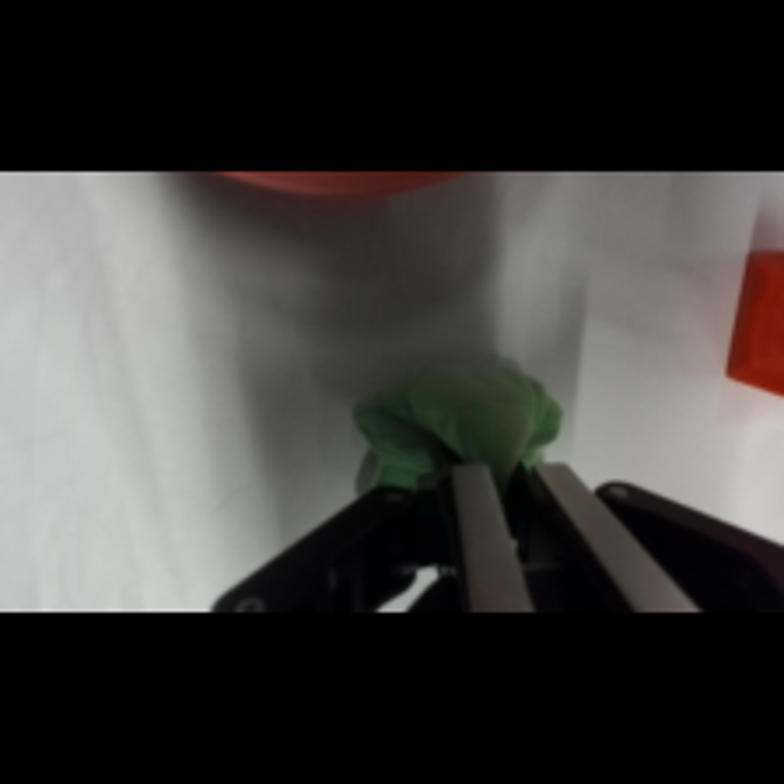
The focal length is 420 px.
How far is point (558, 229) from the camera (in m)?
0.166
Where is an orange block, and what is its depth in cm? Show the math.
Pixel: (757, 348)
Endpoints: (756, 253), (756, 386)
Apparent span = 386 − 253 = 133 px
True span ≈ 5.5 cm
Distance from the camera = focal length × true span ÷ apparent span = 420 × 5.5 ÷ 133 = 17.4 cm
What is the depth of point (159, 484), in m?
0.186
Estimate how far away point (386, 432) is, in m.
0.150
